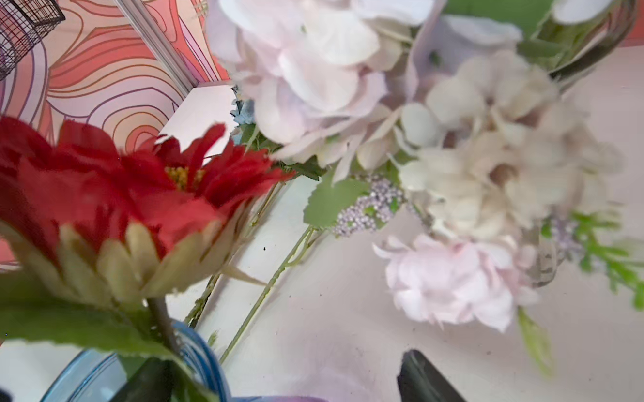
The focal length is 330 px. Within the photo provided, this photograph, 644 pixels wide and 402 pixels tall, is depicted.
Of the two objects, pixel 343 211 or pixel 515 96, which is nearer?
pixel 515 96

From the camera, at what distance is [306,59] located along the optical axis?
7.2 centimetres

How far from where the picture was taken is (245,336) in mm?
354

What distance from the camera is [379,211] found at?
10.2 centimetres

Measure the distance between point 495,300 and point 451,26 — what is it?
5.9 cm

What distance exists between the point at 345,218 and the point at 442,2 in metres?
0.063

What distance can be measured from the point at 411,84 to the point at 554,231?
4.6 cm

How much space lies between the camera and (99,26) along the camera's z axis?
0.605m

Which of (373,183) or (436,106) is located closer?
(436,106)

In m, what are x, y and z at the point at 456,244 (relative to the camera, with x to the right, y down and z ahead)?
(0.030, 0.009, 0.080)

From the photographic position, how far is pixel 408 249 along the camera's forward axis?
3.54 inches

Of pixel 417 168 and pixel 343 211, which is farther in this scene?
pixel 343 211

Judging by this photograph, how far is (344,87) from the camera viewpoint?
0.073m

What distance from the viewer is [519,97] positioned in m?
0.066

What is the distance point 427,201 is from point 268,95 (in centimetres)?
4.6

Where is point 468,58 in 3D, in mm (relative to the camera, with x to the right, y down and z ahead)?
(32, -30, 76)

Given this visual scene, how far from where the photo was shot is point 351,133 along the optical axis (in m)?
0.082

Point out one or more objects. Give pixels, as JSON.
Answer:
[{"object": "red gerbera", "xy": [100, 190]}]
